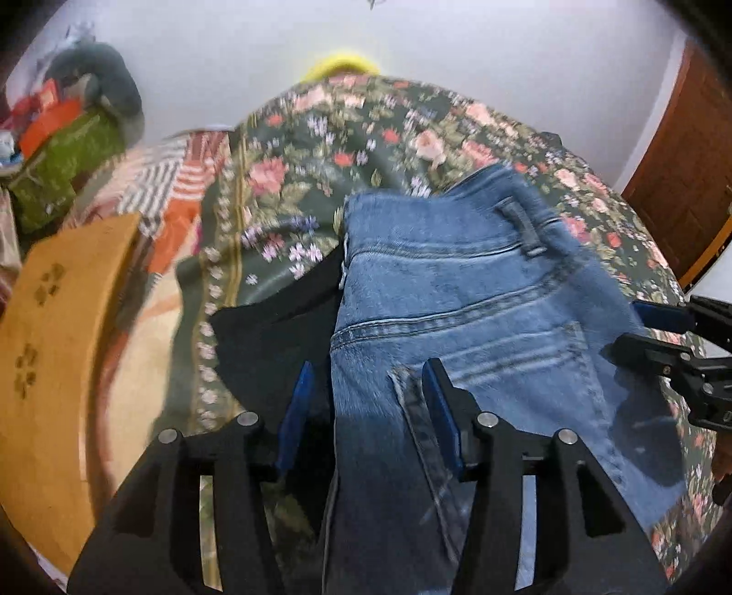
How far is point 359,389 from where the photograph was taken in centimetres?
13.2

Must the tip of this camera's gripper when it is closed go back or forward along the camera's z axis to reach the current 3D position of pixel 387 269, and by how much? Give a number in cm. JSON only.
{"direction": "forward", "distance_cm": 3.5}

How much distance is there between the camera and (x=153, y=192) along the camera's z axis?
0.385 m

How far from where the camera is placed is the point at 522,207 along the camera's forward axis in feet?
0.569

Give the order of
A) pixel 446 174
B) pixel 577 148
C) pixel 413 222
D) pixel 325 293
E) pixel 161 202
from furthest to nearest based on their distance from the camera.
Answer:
pixel 577 148, pixel 161 202, pixel 446 174, pixel 325 293, pixel 413 222

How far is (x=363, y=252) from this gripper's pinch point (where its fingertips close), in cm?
7.6

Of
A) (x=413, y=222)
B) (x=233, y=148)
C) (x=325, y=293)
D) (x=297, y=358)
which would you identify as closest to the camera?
(x=297, y=358)

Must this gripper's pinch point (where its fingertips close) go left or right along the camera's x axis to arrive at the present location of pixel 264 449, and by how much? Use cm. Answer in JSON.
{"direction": "left", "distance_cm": 2.8}

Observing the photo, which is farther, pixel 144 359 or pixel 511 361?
pixel 144 359

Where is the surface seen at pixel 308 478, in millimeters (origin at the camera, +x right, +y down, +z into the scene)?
(-33, 100, 127)

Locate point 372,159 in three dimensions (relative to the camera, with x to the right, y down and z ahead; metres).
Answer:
(0.005, -0.147, 0.280)

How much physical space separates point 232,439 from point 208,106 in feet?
4.189

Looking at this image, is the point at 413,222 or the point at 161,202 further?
the point at 161,202

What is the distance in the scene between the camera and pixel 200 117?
85.0 cm

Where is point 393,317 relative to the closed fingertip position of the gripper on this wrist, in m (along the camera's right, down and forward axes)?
(0.014, -0.023, 0.020)

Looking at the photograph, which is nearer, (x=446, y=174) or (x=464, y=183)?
(x=464, y=183)

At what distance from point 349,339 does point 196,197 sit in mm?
453

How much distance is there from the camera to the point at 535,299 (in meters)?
0.146

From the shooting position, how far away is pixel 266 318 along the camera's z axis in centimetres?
18.0

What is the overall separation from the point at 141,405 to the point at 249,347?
0.371ft

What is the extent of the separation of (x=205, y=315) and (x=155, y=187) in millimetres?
402

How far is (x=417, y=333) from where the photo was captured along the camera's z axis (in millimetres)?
145

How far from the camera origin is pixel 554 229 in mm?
156

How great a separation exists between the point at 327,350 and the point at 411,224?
102 mm

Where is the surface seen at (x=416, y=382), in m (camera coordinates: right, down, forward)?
(0.024, 0.043, 0.131)

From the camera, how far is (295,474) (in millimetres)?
129

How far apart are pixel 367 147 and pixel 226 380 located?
266 millimetres
